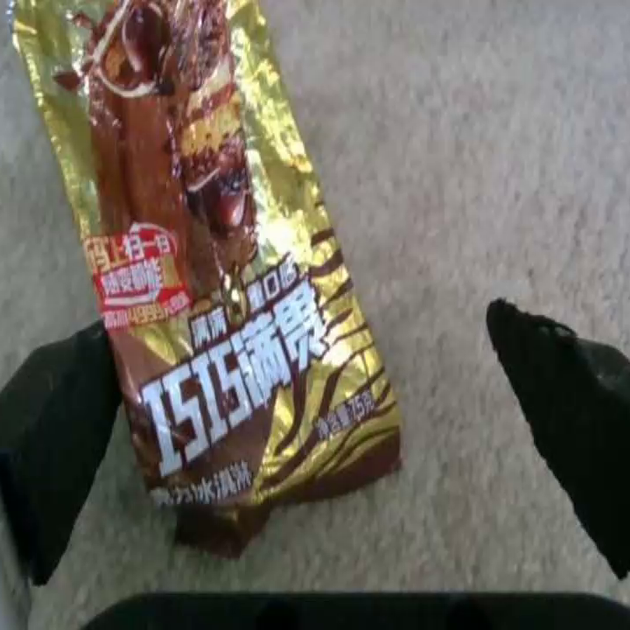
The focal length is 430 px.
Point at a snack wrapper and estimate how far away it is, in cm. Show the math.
Pixel: (213, 263)
Endpoints: (94, 285), (328, 216)
Size in pixels = sqrt((328 - 94)**2 + (285 - 216)**2) = 244 px
Real size ~ 6.2 cm
Depth = focal length * real size / size in pixels = 430 * 6.2 / 244 = 10.9 cm
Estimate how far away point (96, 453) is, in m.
0.10
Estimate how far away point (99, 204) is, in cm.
10.7
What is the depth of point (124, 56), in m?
0.12
